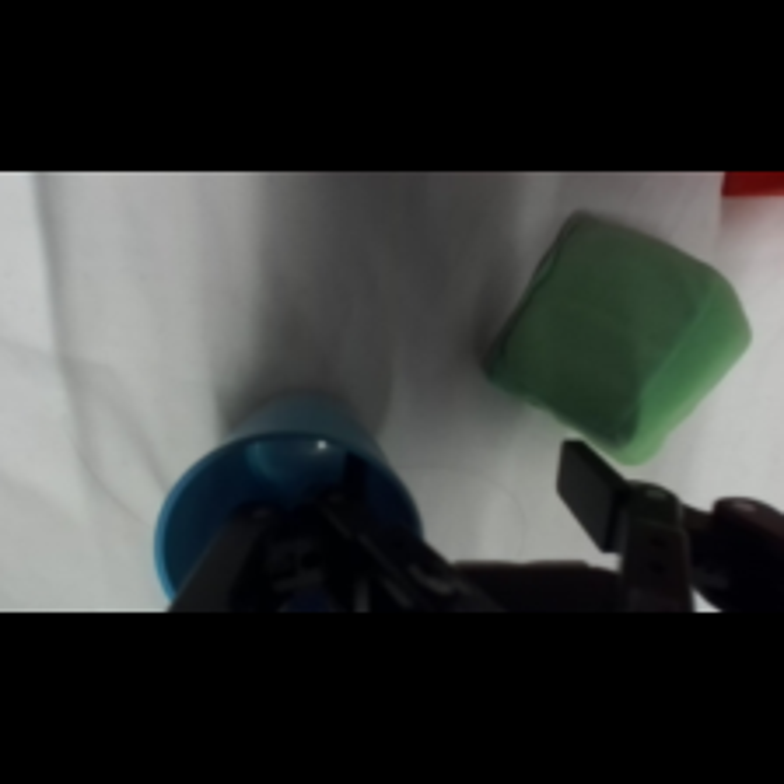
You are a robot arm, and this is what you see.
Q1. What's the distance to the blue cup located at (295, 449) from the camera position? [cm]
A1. Roughly 20.4 centimetres.

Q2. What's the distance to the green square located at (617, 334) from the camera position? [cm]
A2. Roughly 16.9 centimetres.

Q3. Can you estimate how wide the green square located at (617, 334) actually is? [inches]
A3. Roughly 3.3 inches.

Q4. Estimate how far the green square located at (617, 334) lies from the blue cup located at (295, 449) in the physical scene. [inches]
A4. Roughly 5.9 inches.

